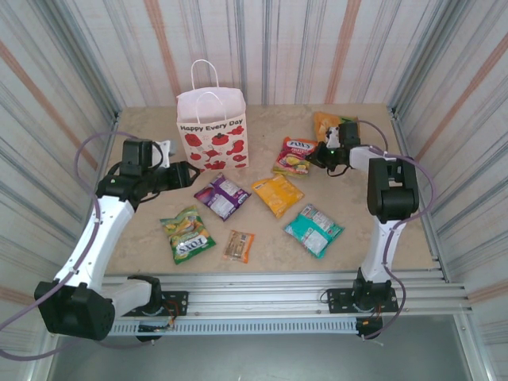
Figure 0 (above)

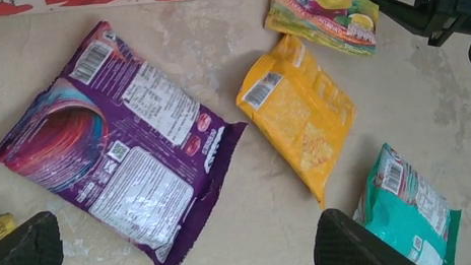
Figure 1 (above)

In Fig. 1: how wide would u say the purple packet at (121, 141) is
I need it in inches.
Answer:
6.0
